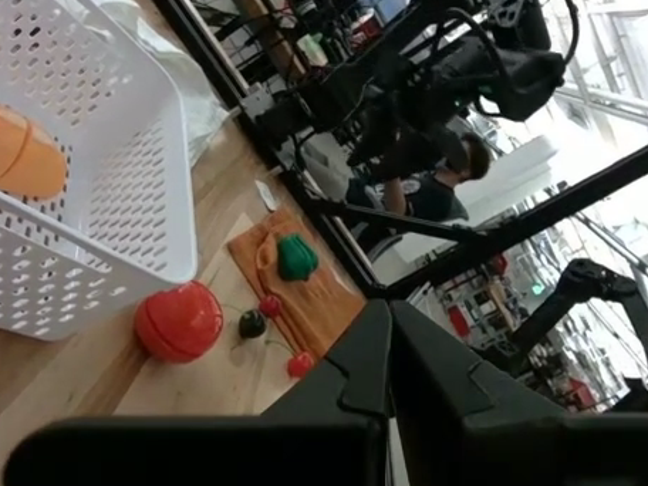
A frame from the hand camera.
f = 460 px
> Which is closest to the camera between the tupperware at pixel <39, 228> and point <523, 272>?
the tupperware at pixel <39, 228>
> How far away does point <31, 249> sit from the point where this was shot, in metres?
about 0.183 m
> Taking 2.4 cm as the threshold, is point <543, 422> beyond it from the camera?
yes
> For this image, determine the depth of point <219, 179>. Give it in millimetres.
about 554 mm
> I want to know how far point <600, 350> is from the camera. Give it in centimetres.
about 362.9 cm
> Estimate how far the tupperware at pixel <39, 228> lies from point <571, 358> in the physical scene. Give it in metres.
about 4.295 m
